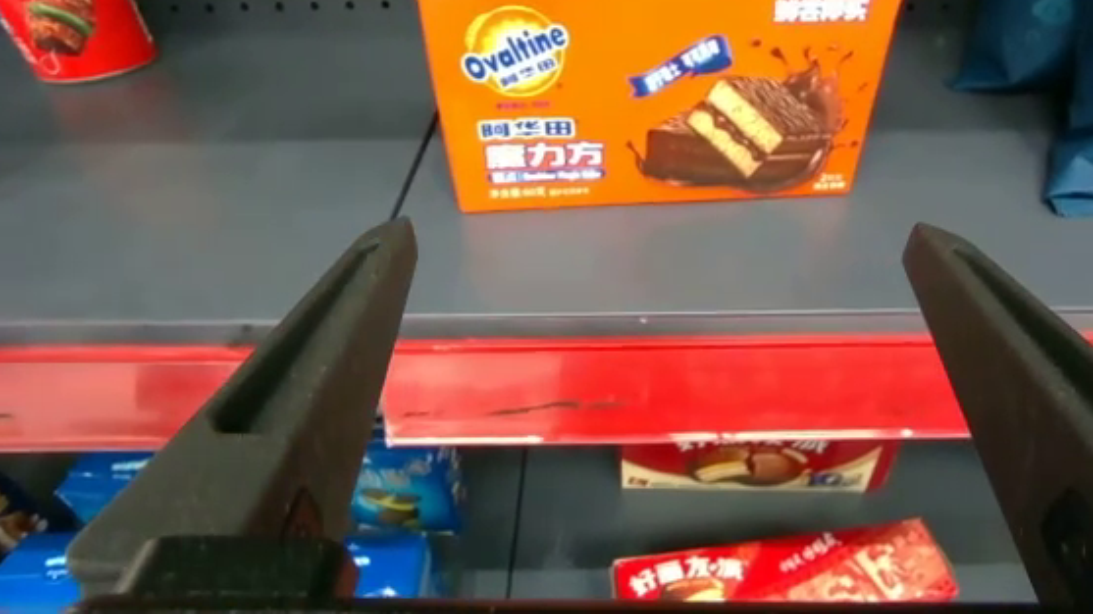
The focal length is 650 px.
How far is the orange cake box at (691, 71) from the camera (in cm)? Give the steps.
Physical size ~ 17.4 cm
Opposite edges: (435, 79), (882, 66)
Size in the image = sqrt((882 - 435)**2 + (79 - 66)**2) = 447 px
Depth = focal length * physical size / size in the image = 650 * 17.4 / 447 = 25.3 cm
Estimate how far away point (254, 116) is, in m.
0.359
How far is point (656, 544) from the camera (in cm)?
59.2
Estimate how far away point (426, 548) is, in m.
0.478
